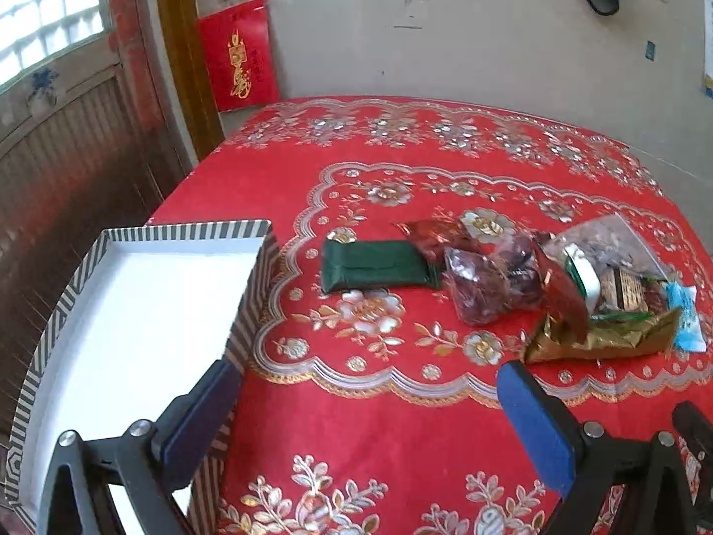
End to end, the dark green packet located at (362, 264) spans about 9 cm.
